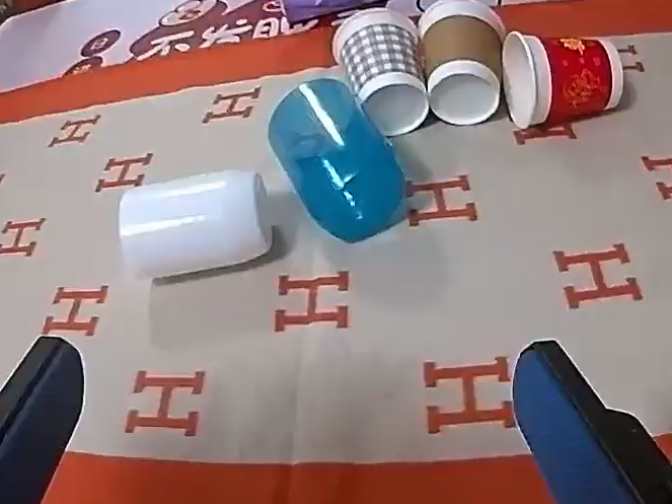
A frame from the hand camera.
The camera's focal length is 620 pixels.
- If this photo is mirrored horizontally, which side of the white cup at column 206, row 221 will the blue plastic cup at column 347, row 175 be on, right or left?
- Left.
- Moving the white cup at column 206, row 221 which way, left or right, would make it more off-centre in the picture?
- Left.
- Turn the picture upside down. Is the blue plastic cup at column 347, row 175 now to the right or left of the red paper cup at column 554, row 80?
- Right.
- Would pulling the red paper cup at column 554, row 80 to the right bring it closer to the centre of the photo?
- No.
